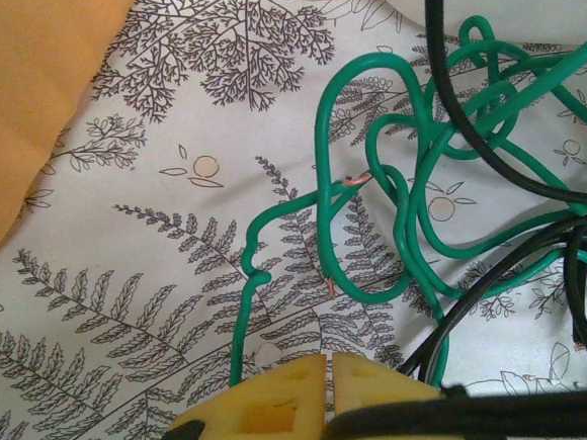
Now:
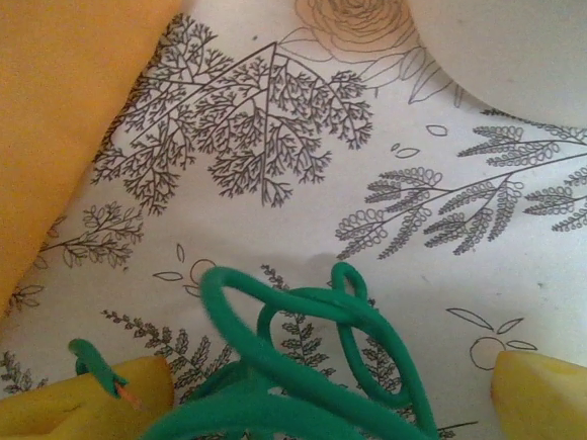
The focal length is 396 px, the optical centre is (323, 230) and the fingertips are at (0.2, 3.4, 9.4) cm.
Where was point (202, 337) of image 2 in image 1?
[209, 218]
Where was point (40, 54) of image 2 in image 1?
out of view
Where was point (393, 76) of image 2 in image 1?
[347, 10]
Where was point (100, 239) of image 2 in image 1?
[106, 145]
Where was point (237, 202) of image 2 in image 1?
[229, 109]
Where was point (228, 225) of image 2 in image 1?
[222, 127]
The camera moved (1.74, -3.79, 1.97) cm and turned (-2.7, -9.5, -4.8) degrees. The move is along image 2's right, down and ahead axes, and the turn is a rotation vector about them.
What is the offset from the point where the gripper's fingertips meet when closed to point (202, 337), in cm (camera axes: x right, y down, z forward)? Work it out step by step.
Same point in image 1: (209, 218)
Lens distortion: small
Corrected for the turn = (209, 218) rotated by (2.7, 9.5, 4.8) degrees = (279, 193)
Parallax in y = 193 - 337 = -144 px
Pixels from centre = 193 - 230 = -37 px
Depth = (focal length · move down - pixels from centre · move ahead) / parallax = (396 · (-3.79) - (-37) · 1.97) / (-144) = (-1500.84 - (-72.89)) / (-144) = -1427.95 / (-144) = 9.9 cm
Right of the camera = (x - centre x) · depth / focal length = (202 - 323) · 9.9 / 396 = -3.0 cm
Down from the camera = (y - centre y) · depth / focal length = (337 - 230) · 9.9 / 396 = 2.7 cm
From the fingertips = (right, down, depth) - fingertips = (-3.0, 2.7, 9.9) - (0.2, 3.4, 9.4) = (-3.2, -0.7, 0.5) cm
Between the fingers? maybe
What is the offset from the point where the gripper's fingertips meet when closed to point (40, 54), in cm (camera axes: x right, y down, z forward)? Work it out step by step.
Same point in image 1: out of view, so can't triangulate
Depth ≈ 7.9 cm
Right of the camera = (x - centre x) · depth / focal length = (40 - 323) · 7.9 / 396 = -5.6 cm
Down from the camera = (y - centre y) · depth / focal length = (54 - 230) · 7.9 / 396 = -3.5 cm
From the fingertips = (right, down, depth) - fingertips = (-5.6, -3.5, 7.9) - (0.2, 3.4, 9.4) = (-5.8, -6.9, -1.5) cm
Between the fingers? no
